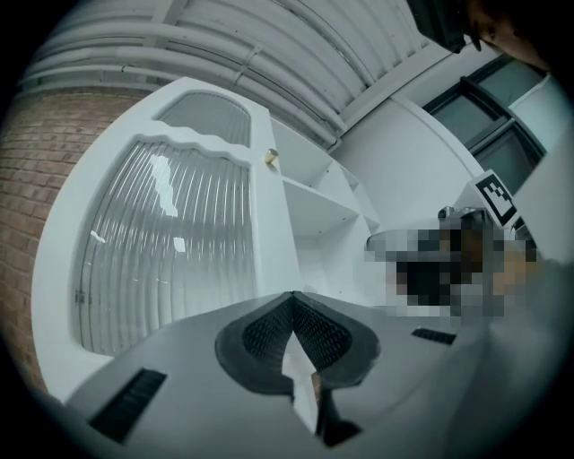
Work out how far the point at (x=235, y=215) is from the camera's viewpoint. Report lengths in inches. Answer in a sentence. Along the camera's viewing axis, the point at (x=235, y=215) is 6.0in out.
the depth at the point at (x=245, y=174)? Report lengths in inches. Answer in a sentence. The distance from the camera to the point at (x=245, y=174) is 7.2in.
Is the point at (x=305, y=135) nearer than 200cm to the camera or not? Yep
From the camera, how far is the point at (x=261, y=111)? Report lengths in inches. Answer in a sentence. The camera sees the point at (x=261, y=111) at a depth of 12.3in.
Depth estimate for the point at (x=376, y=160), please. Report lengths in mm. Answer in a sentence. The depth of the point at (x=376, y=160) is 1009mm.
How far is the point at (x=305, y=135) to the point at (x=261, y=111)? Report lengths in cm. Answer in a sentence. The 3D distance between the point at (x=305, y=135) and the point at (x=261, y=111) comes to 93.8cm.
